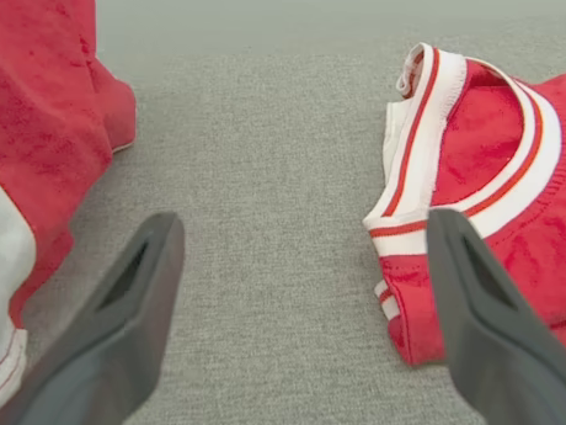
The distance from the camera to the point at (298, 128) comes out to 0.336 m.
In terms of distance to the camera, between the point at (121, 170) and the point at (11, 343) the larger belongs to the point at (121, 170).
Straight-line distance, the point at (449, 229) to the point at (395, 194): 0.157 m.
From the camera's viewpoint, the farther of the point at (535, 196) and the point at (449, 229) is the point at (535, 196).
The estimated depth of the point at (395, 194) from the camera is 0.255 m.
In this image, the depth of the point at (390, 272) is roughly 0.223 m.
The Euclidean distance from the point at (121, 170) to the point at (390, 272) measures 0.156 m.
